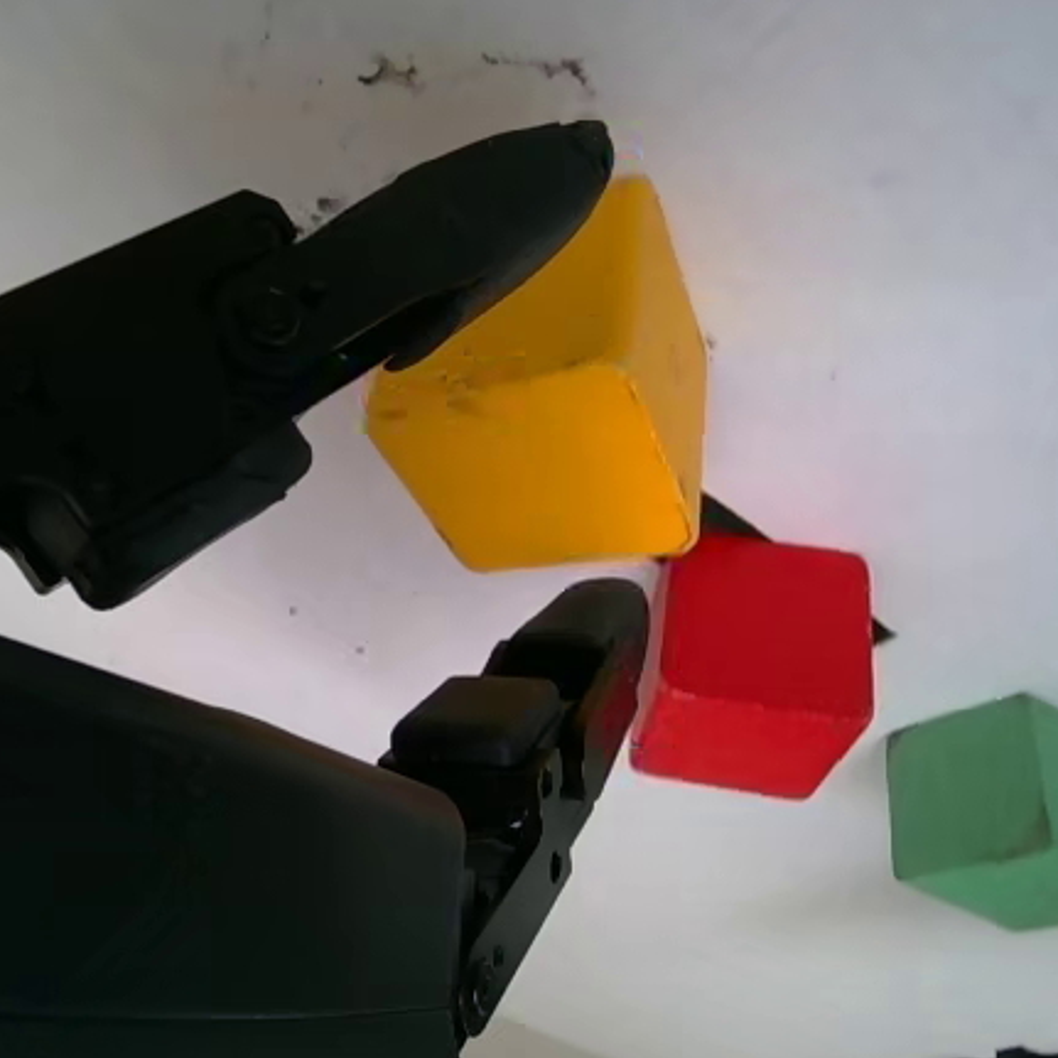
Which of these two is further from the camera: the red block @ [764, 693], the yellow block @ [546, 435]? The red block.
The red block @ [764, 693] less wide than 2.1 centimeters? Answer yes or no. No.
Camera distance of the green block @ [1019, 808]? 25.5 centimeters.
